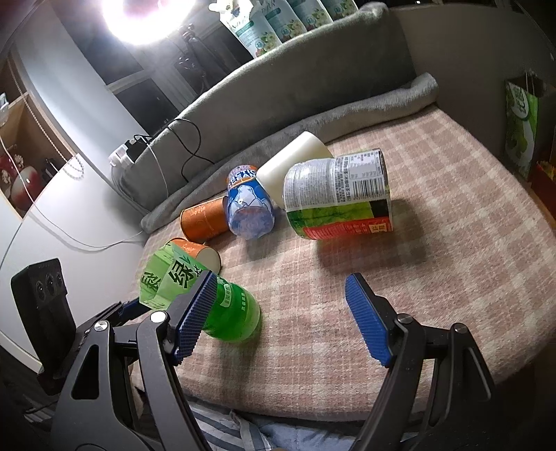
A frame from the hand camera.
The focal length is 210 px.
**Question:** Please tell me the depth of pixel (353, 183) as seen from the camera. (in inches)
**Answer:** 7

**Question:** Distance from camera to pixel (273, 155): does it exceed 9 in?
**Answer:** yes

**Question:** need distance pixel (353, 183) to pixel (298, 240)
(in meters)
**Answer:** 0.12

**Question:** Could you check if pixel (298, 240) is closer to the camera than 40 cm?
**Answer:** yes

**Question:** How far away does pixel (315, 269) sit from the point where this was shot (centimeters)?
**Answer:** 22

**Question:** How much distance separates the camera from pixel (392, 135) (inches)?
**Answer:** 11

